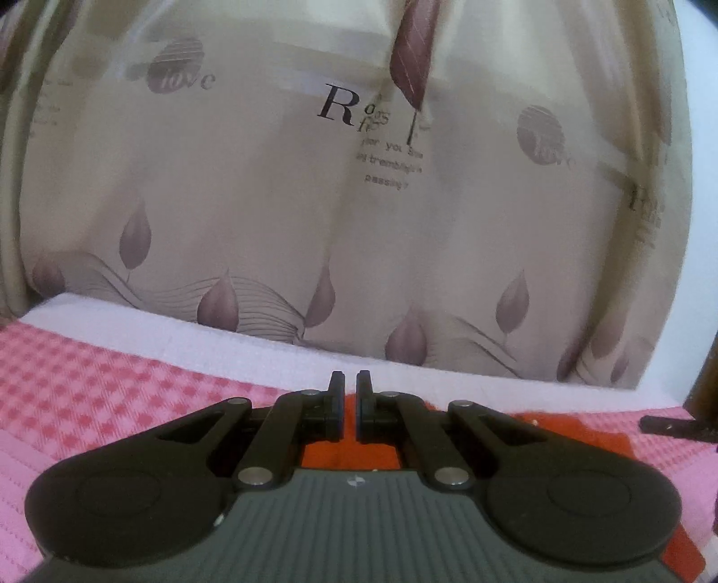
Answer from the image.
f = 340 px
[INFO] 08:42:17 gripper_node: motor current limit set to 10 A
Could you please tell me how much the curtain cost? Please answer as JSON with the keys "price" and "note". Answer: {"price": null, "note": "I'm sorry, but the price can't be told from the photo."}
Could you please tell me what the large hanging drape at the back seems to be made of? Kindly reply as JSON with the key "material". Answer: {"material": "fabric"}
Camera distance of the spot at (509,276)? I need it in m. Answer: 0.401
Tell me the distance between the spot at (291,306) and the spot at (135,226). I need it in m. Answer: 0.231
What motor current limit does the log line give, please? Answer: 10 A
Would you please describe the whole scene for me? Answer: A black gripper with two narrow fingers reaches in from the bottom of the view, over something orange lying on a surface with a pink and white checked covering. Behind it hangs a pale curtain printed with leaf shapes, wavy lines and some words. Part of another dark device is visible at the right edge.
